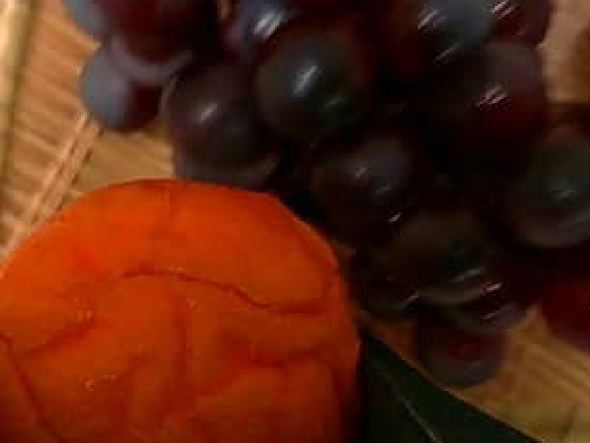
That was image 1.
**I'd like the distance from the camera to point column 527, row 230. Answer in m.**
approx. 0.131 metres

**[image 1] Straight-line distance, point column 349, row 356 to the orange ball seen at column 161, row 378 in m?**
approx. 0.032 metres

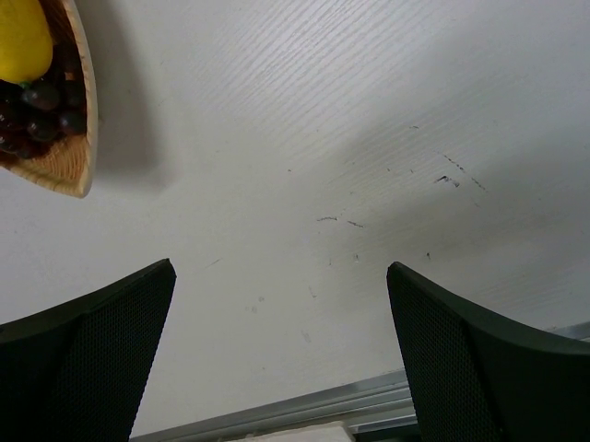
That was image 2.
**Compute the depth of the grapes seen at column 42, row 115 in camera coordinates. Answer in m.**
approx. 0.264 metres

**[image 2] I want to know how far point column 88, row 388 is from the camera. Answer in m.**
approx. 0.090 metres

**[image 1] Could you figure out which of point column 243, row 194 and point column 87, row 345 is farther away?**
point column 243, row 194

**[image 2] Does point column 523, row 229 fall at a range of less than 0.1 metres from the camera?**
nope

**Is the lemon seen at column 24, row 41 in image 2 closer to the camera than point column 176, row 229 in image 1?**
nope

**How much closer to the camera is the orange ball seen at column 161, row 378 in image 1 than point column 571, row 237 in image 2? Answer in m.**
0.112 metres

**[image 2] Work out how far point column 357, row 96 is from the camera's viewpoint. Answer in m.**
approx. 0.226 metres

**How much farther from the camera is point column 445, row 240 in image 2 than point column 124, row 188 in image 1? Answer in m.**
0.122 metres

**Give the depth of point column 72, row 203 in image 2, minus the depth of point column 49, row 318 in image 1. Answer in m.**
0.259 metres

